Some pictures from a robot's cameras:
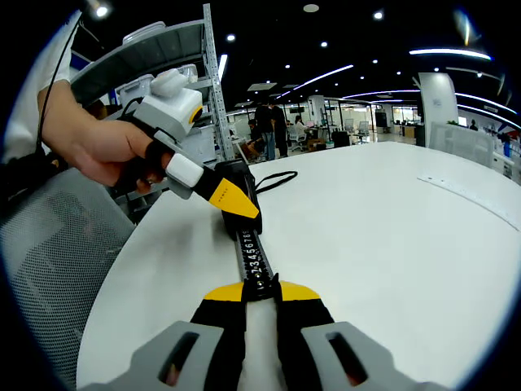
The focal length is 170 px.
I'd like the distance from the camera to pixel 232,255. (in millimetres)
173 mm
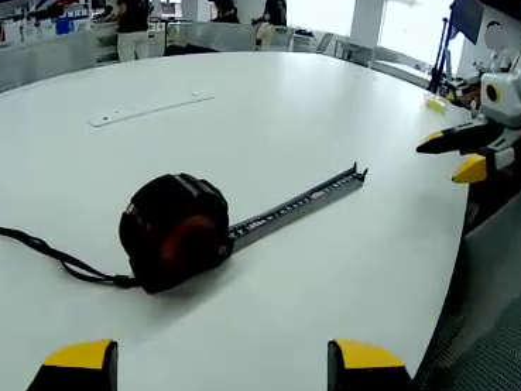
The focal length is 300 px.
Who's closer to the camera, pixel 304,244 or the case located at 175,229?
The case located at 175,229
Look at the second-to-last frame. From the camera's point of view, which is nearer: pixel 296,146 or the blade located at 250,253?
The blade located at 250,253
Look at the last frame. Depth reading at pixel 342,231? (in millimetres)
322 mm
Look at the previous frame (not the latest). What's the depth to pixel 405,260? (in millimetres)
109 mm
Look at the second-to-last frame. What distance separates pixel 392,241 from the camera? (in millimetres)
136 mm
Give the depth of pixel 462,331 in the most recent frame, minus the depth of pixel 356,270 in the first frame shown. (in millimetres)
100 mm
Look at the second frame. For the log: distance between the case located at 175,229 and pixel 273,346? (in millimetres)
111 mm
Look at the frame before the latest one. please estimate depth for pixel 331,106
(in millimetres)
5171 mm
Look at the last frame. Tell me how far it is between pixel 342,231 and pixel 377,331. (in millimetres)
126 mm
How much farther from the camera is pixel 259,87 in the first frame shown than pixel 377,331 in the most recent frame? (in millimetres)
4412 mm
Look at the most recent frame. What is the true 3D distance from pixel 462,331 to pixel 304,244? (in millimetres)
192 mm
